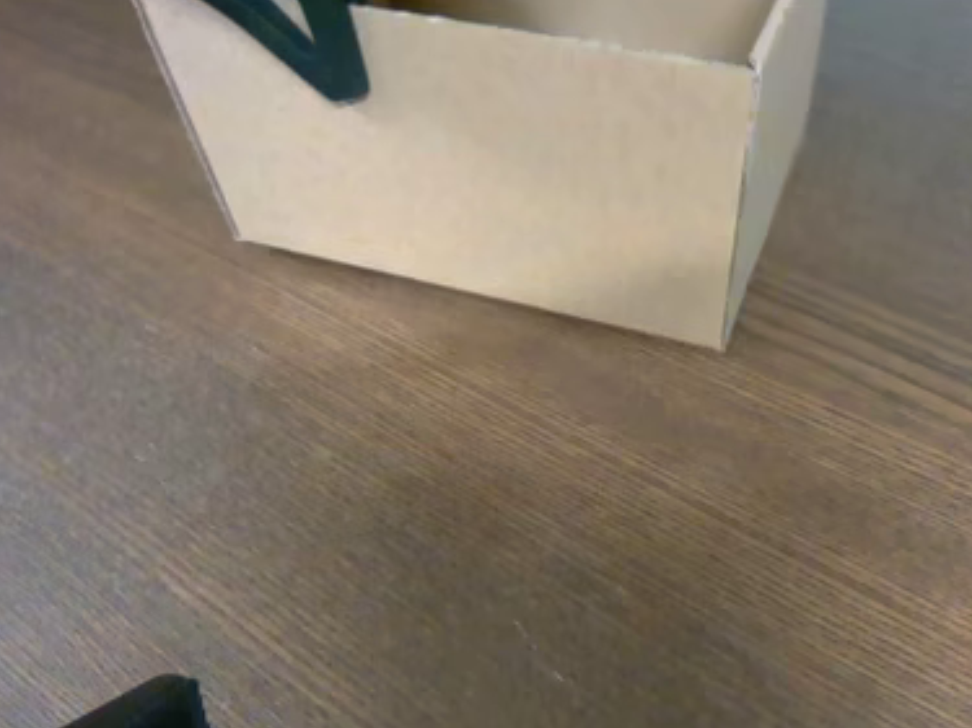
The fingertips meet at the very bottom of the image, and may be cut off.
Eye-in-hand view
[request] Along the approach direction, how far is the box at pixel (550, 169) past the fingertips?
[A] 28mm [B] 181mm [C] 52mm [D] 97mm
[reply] B
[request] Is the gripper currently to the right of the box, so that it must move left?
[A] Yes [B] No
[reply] A
